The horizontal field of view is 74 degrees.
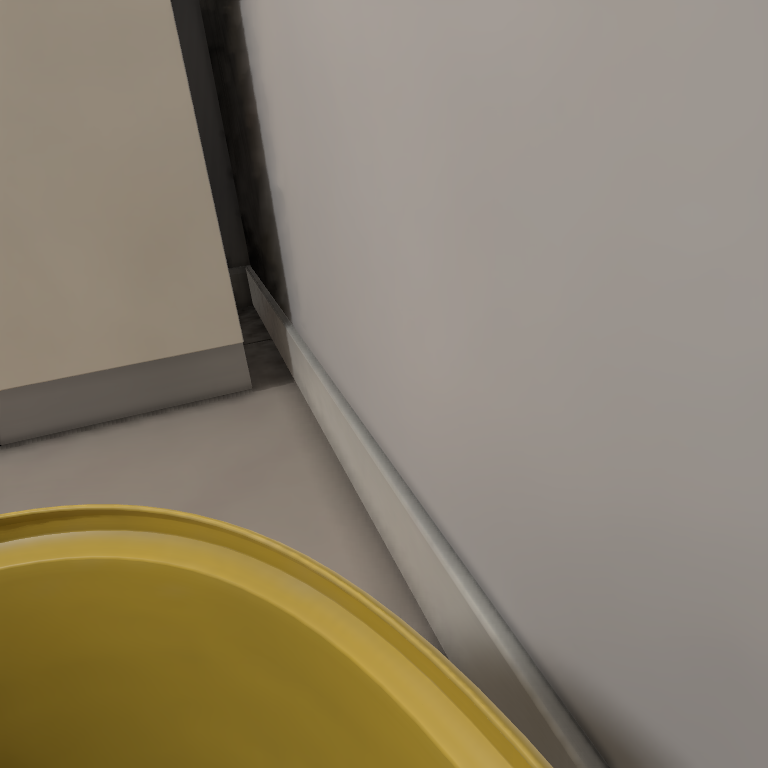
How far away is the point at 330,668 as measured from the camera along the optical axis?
132mm

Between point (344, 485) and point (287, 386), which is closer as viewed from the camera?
point (344, 485)

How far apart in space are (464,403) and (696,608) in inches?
6.01

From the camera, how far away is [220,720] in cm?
18.1

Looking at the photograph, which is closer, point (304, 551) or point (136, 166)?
point (304, 551)

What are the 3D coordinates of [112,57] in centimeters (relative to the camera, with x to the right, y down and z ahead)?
(-31.0, -37.3, 57.6)

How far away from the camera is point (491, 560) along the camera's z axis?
1.006 feet

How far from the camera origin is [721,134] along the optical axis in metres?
0.123

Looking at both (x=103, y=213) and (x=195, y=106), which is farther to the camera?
(x=195, y=106)

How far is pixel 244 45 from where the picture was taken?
2.233 ft

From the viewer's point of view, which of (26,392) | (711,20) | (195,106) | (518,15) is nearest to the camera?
(711,20)

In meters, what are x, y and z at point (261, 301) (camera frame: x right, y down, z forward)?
(-0.264, -0.178, 1.089)

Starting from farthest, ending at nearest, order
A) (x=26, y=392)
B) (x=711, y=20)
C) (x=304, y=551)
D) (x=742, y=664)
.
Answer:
(x=26, y=392) > (x=304, y=551) > (x=742, y=664) > (x=711, y=20)

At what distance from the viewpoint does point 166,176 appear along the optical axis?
0.641 meters

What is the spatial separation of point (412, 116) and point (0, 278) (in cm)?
59.7

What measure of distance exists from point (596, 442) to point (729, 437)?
0.180ft

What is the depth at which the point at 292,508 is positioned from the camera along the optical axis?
570 millimetres

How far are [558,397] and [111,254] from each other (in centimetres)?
63.8

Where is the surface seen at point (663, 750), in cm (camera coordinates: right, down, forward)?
(10.9, 14.2, 19.6)

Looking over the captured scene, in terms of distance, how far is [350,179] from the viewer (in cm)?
39.3

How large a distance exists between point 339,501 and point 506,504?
331mm

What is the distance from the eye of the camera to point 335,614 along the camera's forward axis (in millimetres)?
133

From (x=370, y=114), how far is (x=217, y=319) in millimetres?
475
